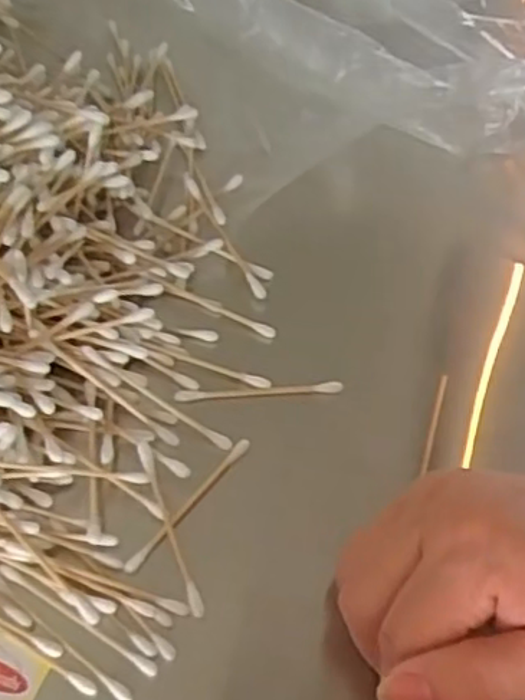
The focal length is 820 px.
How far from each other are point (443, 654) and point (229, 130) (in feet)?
0.963

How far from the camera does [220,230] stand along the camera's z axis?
38.9 centimetres

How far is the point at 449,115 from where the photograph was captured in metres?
0.426

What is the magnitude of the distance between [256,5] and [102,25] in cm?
9.2

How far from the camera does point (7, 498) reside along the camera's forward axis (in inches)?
11.90

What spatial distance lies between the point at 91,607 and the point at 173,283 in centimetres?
14.8

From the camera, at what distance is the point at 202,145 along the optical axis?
1.412ft

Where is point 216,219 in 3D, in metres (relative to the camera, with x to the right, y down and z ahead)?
(-0.021, -0.060, 0.393)

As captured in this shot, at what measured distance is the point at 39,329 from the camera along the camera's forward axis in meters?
0.327

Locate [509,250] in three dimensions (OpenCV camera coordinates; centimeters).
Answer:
(14.0, -5.5, 46.3)

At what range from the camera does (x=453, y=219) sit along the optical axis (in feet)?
1.494

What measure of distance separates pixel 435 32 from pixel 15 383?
287 millimetres

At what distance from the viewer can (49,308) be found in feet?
1.105

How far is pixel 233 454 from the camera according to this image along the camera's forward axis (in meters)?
0.332

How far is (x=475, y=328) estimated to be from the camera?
1.570 ft

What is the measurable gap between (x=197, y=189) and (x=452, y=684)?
0.257m

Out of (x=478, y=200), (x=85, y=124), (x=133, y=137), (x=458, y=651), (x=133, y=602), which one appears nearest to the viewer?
(x=458, y=651)

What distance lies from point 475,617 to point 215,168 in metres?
0.269

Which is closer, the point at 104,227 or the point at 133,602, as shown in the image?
the point at 133,602

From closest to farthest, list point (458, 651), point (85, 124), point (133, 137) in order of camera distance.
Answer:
point (458, 651)
point (85, 124)
point (133, 137)

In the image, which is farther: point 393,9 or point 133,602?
point 393,9

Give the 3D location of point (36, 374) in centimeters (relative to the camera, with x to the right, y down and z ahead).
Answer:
(-8.6, 1.0, 31.9)

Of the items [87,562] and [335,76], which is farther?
[335,76]
